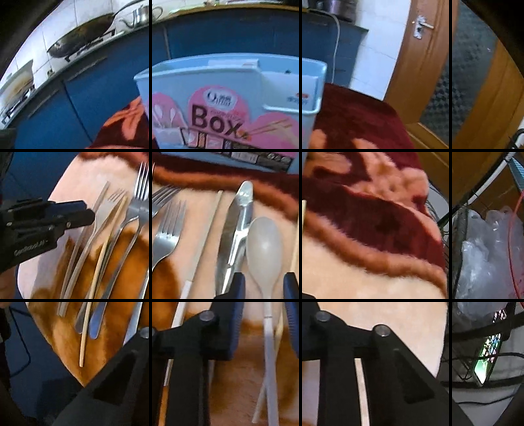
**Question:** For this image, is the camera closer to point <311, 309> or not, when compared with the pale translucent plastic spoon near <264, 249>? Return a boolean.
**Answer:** True

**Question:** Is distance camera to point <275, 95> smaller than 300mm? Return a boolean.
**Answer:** True

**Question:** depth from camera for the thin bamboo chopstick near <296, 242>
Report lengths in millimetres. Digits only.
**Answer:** 163

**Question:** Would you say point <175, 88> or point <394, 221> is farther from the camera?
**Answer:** point <394, 221>

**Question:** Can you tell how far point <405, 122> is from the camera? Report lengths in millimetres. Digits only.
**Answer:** 920

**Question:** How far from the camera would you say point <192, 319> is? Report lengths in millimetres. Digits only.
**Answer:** 77

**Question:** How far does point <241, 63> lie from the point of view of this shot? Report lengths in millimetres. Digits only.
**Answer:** 155

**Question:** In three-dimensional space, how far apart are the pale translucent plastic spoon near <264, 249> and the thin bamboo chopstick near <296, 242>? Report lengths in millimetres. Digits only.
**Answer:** 28

